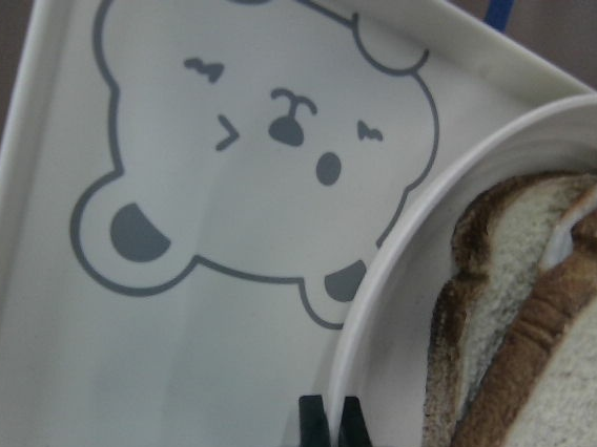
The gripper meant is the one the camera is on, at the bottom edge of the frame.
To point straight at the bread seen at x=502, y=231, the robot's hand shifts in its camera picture up.
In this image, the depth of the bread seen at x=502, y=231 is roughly 14.7 cm.
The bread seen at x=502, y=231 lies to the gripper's right.
